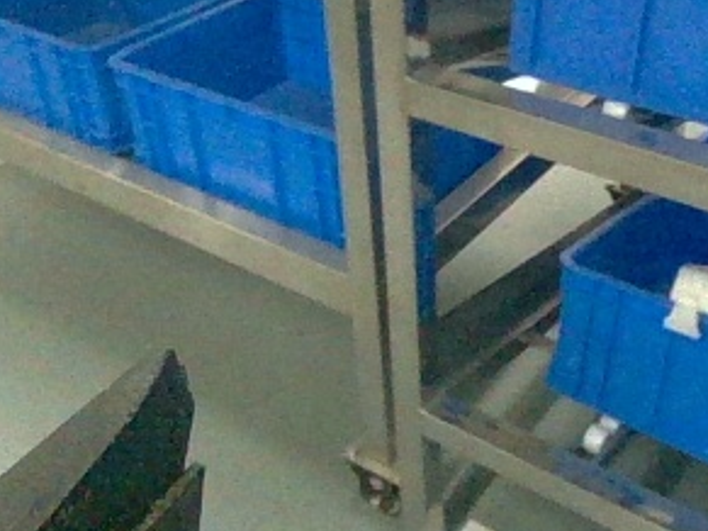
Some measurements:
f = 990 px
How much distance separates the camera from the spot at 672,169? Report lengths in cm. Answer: Roughly 72.6 centimeters.
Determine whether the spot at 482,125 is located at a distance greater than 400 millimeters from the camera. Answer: yes
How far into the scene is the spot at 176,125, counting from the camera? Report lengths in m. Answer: The depth is 1.268 meters.
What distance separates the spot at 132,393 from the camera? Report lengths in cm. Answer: That's 9.9 centimeters.
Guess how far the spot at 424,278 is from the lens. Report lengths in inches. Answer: About 40.3 inches.
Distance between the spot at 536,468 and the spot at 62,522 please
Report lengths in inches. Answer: Close to 38.9 inches.
